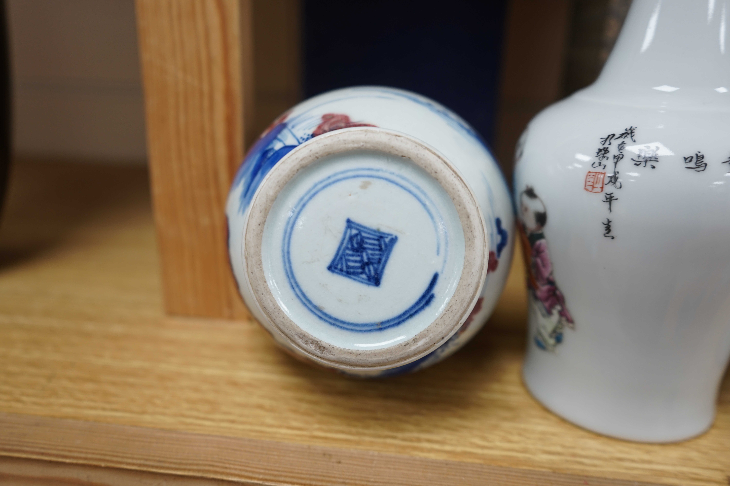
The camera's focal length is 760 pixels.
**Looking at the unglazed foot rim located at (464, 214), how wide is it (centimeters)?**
7.8 cm.

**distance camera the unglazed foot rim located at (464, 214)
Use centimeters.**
24.1 cm.

